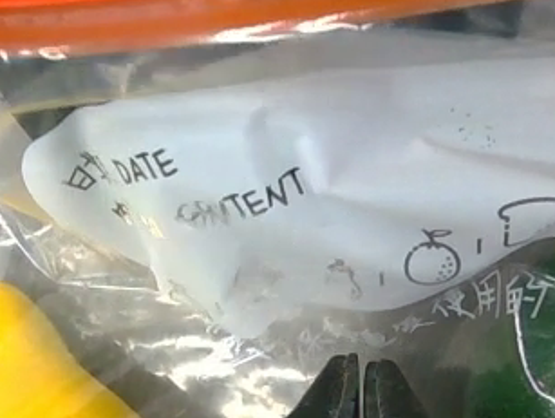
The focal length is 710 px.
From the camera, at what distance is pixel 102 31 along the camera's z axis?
87 millimetres

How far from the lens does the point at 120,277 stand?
0.179m

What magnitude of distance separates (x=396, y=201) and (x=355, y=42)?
26 millimetres

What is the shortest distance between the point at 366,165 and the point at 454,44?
0.021 metres

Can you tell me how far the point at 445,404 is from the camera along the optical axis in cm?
13.1

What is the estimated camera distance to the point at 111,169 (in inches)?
4.27

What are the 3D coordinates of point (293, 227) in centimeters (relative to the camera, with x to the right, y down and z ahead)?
(0.3, 0.3, 11.0)

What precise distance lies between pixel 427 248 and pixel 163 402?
94 mm

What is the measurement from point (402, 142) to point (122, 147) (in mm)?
39

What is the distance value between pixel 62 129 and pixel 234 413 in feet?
0.312

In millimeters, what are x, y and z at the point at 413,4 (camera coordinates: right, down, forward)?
(15, -22, 79)

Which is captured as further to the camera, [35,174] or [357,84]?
[35,174]

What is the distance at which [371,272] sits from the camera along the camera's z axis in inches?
4.56

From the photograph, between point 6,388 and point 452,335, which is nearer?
point 452,335

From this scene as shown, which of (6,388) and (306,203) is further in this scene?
(6,388)

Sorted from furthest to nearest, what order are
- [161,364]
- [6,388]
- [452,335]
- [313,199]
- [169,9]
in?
[161,364], [6,388], [452,335], [313,199], [169,9]

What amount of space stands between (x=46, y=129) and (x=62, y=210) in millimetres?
17

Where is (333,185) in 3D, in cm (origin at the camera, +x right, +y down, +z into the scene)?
(0.8, -0.3, 10.1)

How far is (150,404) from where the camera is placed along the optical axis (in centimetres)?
17.6

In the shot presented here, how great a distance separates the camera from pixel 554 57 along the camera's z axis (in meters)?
0.088

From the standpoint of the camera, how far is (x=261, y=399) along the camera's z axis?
172mm

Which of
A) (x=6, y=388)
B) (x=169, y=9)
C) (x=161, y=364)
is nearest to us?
(x=169, y=9)

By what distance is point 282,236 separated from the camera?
0.368 feet
